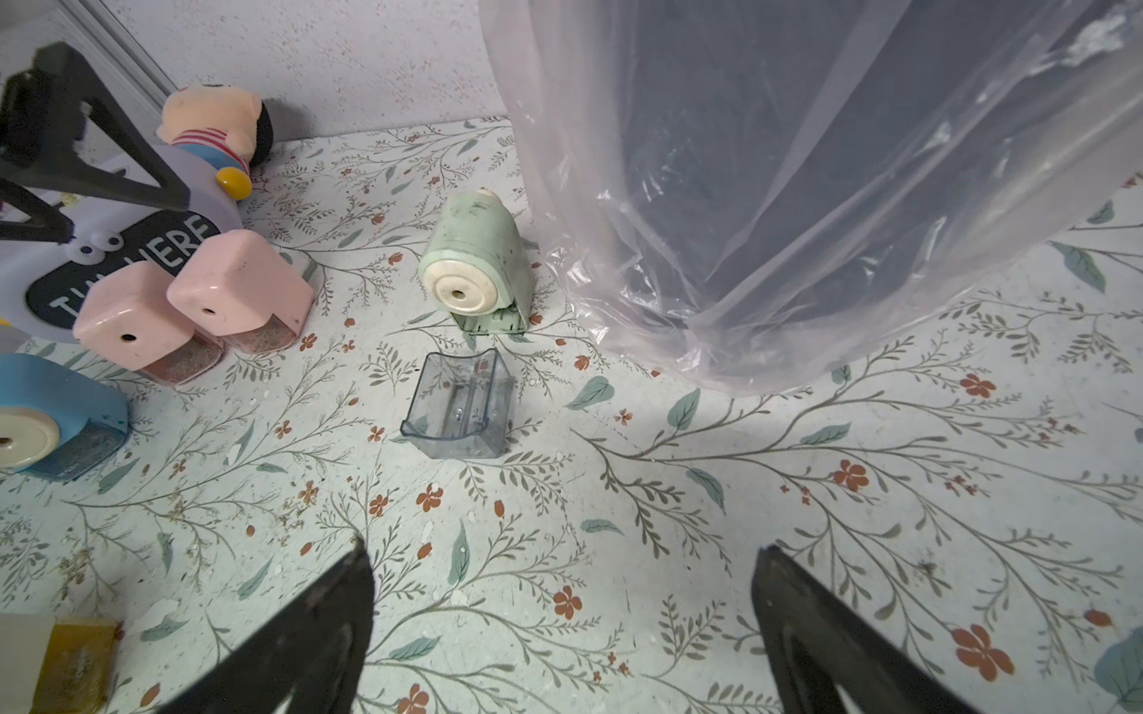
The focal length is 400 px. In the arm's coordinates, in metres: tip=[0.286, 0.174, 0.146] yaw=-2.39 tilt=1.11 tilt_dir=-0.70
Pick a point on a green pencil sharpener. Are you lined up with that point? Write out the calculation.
Green pencil sharpener: at (476, 271)
Spot straight below the gripper: (631, 624)
Offset right in the picture: about -0.071 m
Offset up in the picture: about 0.166 m
Picture right, in the arm's axes = (cos(yaw), sin(yaw)) = (cos(-2.39), sin(-2.39)) = (-0.731, -0.683)
Picture up, in the arm's axes = (-sin(yaw), cos(yaw)) = (0.683, -0.731)
Move = offset right * picture right + offset up * picture up = -0.071 * (-0.731, -0.683) + 0.166 * (0.683, -0.731) = (0.165, -0.073) m
New position = tip + move = (0.286, 0.174) + (0.165, -0.073) = (0.451, 0.101) m
Length of the move = sqrt(0.165^2 + (-0.073)^2) = 0.180 m
Lined up (within 0.02 m)? 0.180 >= 0.02, so no
